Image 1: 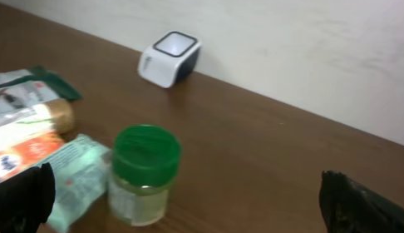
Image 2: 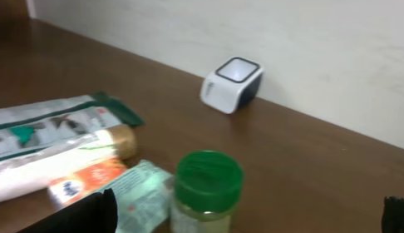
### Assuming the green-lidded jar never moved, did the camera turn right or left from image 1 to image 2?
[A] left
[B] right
[A]

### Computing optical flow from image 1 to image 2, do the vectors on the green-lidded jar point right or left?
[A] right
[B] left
[A]

